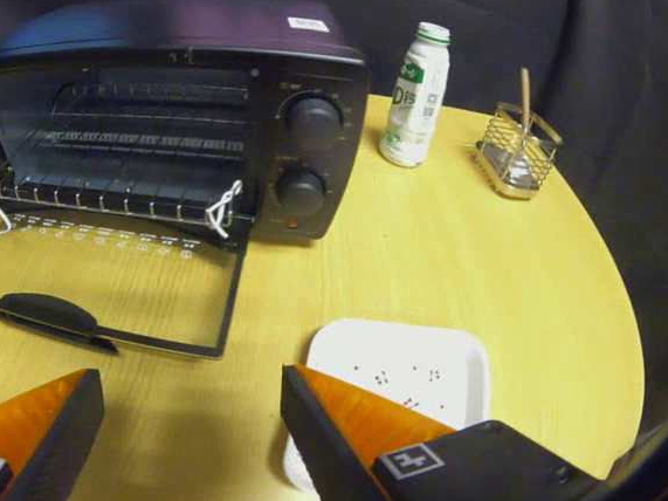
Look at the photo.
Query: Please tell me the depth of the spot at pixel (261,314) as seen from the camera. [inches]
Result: 11.8 in.
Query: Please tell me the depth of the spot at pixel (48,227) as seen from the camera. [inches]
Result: 11.4 in.
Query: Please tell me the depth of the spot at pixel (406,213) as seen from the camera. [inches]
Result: 16.6 in.
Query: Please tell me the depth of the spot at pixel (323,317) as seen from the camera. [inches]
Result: 12.2 in.
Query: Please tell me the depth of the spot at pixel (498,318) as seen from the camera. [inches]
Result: 13.3 in.
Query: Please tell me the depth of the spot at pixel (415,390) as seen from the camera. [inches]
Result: 10.9 in.
